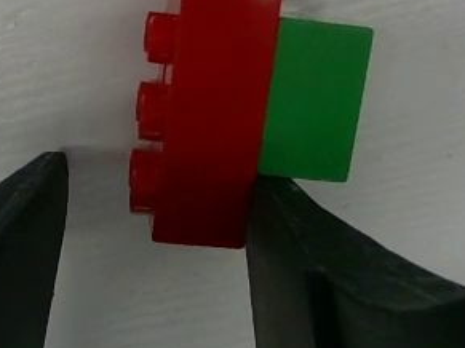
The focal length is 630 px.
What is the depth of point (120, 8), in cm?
14.2
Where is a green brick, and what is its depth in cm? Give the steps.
Pixel: (317, 99)
Endpoints: (305, 177), (327, 23)
Size in the image = √((327 − 305)² + (177 − 23)²) = 156 px
True size ≈ 3.1 cm
Distance from the camera = focal length × true size ÷ size in the image = 630 × 3.1 ÷ 156 = 12.5 cm
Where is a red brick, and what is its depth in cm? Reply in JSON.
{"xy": [221, 88], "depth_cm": 11.9}
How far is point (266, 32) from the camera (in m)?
0.117
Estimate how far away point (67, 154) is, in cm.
14.7
